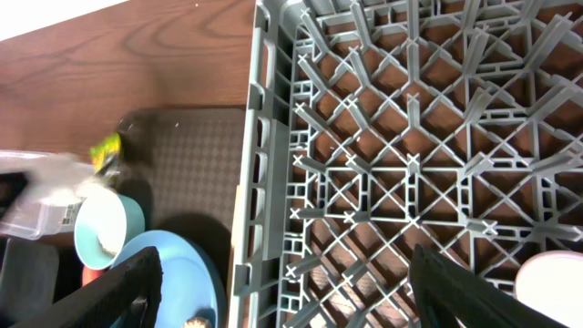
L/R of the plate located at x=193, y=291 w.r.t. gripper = left
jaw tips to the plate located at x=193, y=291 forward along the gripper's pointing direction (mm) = 229
